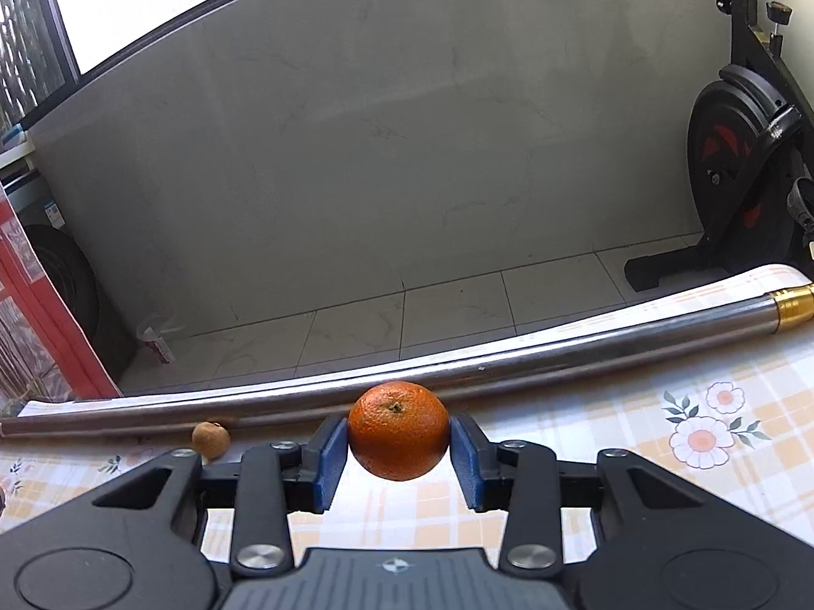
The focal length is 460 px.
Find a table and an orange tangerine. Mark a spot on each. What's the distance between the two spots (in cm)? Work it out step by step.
Table: pixel (770, 459), depth ≈ 17.8 cm
Orange tangerine: pixel (399, 430), depth ≈ 13.3 cm
Offset across the image ≈ 20.7 cm
Depth offset = 17.8 - 13.3 = 4.5 cm
Distance = sqrt(offset across the image^2 + depth offset^2) = sqrt(20.7^2 + 4.5^2) = 21.2 cm
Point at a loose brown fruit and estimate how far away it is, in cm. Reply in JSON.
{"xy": [212, 439], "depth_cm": 30.8}
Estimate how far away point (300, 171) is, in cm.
121.9
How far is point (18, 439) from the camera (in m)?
0.410
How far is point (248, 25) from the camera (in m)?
0.995
